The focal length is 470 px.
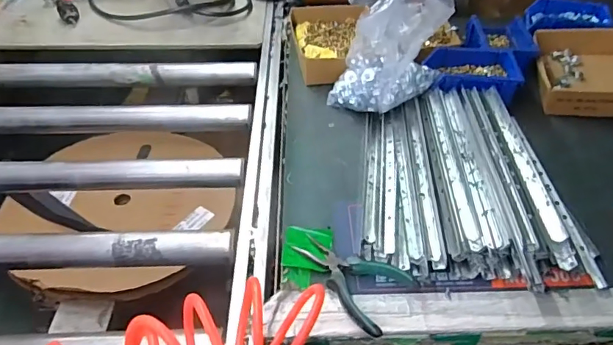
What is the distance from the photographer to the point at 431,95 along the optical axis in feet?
2.552

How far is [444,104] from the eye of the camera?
755 millimetres

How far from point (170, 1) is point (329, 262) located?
2.601ft

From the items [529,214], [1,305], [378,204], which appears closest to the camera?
[529,214]

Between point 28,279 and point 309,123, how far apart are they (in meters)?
0.539

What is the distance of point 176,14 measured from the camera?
110.5cm

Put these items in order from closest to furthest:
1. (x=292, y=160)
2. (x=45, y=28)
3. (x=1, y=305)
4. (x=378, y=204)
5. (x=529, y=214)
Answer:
(x=529, y=214) < (x=378, y=204) < (x=292, y=160) < (x=45, y=28) < (x=1, y=305)

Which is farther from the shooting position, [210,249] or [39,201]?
[39,201]

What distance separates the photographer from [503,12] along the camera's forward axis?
6.596 feet

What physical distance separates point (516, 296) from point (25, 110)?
0.889 meters

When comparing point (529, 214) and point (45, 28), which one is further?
point (45, 28)

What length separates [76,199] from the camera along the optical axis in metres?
0.965

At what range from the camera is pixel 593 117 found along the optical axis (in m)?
0.795

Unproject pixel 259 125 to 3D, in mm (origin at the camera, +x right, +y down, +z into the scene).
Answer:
(-80, -82, 817)

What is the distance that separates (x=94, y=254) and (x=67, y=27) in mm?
643

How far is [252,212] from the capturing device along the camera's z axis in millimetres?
681

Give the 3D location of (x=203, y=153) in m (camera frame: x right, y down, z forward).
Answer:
(-0.232, -0.044, 1.086)

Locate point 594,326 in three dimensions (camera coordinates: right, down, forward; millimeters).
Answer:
(330, 175, 531)

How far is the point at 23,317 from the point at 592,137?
1.606 meters

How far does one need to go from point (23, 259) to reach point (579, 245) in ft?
2.440

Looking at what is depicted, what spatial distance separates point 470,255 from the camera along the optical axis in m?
0.573

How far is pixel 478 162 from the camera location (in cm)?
64.6

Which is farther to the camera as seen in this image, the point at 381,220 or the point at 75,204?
the point at 75,204
